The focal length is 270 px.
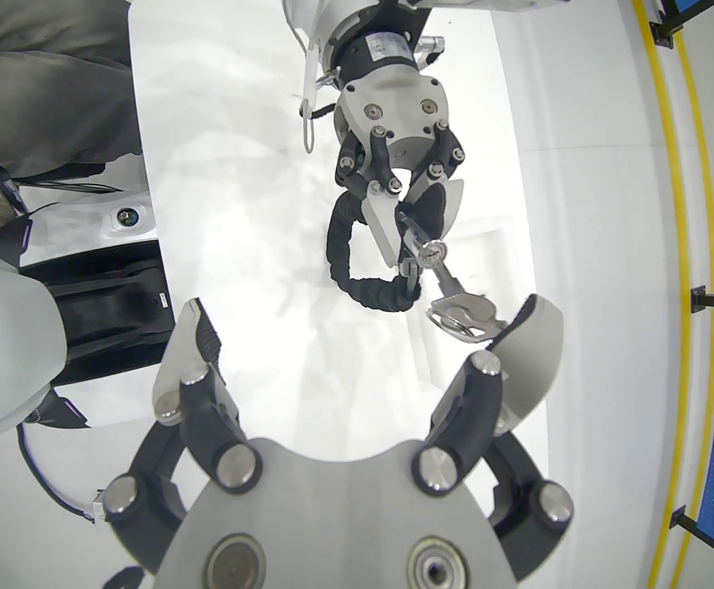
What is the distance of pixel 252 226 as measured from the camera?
0.402 m

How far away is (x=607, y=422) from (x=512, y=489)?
6.210 feet

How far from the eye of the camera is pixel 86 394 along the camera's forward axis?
2.072 ft

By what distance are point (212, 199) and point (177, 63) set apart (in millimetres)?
212

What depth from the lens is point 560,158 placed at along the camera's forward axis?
3.690 feet

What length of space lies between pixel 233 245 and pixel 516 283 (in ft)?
1.458

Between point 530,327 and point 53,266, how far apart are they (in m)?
0.934

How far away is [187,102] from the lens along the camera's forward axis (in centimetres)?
37.8

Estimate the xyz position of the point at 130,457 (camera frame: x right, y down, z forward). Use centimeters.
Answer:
(-84.1, 67.2, 98.1)

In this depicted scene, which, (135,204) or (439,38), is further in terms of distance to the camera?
(135,204)

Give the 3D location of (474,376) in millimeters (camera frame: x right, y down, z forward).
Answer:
(37, 27, 76)

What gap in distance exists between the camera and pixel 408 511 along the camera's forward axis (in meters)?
0.049

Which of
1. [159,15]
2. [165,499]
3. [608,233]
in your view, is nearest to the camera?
[165,499]

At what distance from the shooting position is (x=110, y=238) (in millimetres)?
609

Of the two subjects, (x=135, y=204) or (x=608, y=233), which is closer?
(x=135, y=204)

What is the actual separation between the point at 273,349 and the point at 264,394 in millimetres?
72

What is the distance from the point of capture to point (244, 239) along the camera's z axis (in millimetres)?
401

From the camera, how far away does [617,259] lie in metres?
1.204

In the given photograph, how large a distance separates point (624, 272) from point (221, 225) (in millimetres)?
1768

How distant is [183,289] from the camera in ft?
1.289

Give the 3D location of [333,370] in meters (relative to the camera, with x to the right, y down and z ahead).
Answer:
(-0.022, 0.137, 0.430)

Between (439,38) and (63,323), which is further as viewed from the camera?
(63,323)

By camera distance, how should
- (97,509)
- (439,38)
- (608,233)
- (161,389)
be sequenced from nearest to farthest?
1. (161,389)
2. (439,38)
3. (97,509)
4. (608,233)
